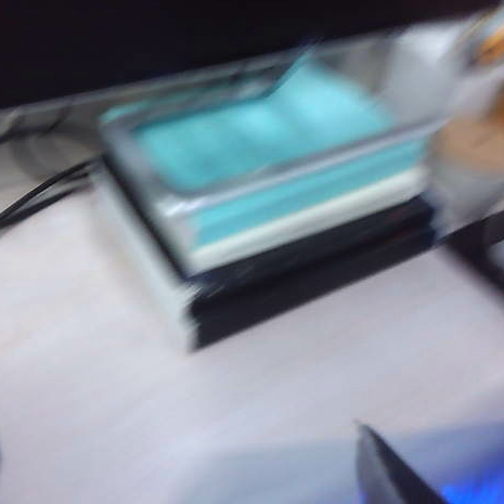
Operator: Compute the distance from the fingertips to the dark monitor at [190, 37]. Answer in m. Reply in plain English.
Robot: The dark monitor at [190, 37] is 0.297 m away.
